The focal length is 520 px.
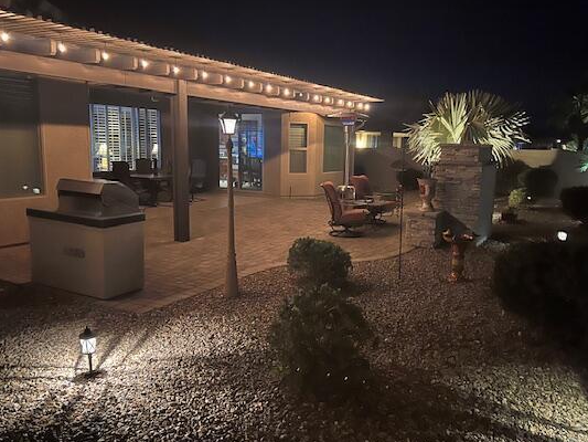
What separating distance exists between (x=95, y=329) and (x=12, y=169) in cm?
545

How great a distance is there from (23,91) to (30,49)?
8.10ft

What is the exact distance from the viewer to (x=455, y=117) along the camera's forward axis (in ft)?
33.5

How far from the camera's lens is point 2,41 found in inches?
273

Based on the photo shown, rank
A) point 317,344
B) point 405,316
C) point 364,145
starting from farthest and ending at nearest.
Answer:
1. point 364,145
2. point 405,316
3. point 317,344

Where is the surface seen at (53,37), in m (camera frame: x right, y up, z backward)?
(-3.36, 2.57, -7.40)

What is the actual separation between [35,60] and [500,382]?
7.57 m

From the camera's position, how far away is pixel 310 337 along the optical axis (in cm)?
390

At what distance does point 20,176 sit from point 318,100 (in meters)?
8.82

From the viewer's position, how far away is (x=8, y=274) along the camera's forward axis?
7411 millimetres

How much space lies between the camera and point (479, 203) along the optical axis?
32.2 feet

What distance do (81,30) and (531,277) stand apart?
6.25 meters

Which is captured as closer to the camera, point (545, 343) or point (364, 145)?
point (545, 343)

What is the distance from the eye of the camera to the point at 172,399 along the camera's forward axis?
153 inches

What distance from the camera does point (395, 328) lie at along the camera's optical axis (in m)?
5.35

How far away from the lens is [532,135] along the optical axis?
5068cm

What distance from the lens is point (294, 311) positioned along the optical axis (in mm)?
4127

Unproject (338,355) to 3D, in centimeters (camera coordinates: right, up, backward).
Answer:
(33, -99, -381)

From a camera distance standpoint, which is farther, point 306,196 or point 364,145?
point 364,145

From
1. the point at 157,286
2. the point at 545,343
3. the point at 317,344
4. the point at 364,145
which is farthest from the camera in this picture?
the point at 364,145

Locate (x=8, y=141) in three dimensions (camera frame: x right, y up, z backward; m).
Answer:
(-5.03, 1.39, -9.33)

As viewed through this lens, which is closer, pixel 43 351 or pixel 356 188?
pixel 43 351

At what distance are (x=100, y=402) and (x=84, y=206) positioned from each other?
340 centimetres
